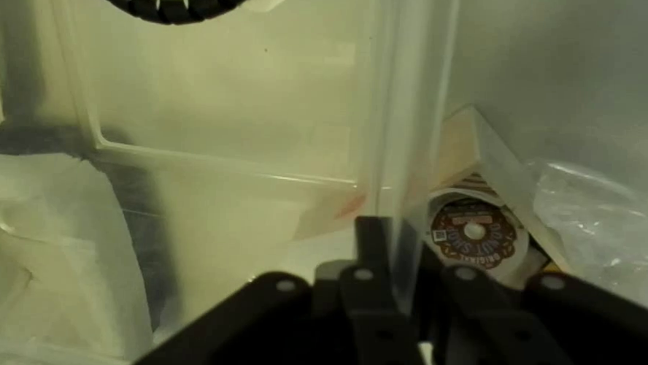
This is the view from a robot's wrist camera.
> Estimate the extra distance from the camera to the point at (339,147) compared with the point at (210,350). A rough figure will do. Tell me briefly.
That's about 202 millimeters.
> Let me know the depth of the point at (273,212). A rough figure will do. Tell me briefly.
Roughly 331 millimeters from the viewpoint.
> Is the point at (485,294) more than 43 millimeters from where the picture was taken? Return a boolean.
True
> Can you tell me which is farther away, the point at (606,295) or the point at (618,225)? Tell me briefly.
Probably the point at (618,225).
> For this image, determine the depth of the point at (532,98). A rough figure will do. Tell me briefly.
Somewhere near 293 millimeters.
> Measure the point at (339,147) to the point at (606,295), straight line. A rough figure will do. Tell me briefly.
About 192 millimeters, straight-line.
